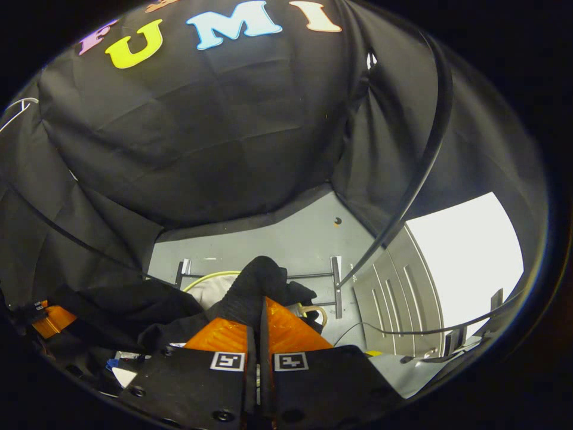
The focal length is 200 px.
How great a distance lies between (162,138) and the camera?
0.709 meters

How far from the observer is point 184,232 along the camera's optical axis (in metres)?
1.206

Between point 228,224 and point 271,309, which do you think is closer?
point 271,309

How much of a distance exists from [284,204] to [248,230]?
1.054 feet

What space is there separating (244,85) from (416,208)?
3.292 ft

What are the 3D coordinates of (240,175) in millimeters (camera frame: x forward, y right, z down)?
(1030, -251, -250)

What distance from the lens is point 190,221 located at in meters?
1.195

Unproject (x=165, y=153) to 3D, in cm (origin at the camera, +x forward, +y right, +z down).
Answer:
(77.3, -59.1, -36.2)

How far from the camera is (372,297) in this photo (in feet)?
1.931

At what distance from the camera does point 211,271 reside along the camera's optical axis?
980mm

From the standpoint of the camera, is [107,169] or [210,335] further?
[107,169]

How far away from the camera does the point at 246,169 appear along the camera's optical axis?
100.4cm

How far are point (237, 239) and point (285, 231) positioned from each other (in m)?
0.304

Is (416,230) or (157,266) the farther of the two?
(157,266)

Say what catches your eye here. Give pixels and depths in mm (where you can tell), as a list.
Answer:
- garment (126,304)
- laundry hamper (209,284)
- grey floor (293,238): 1125 mm

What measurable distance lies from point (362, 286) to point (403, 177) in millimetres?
588

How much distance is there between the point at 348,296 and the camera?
837mm

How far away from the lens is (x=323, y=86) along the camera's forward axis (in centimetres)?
70.5
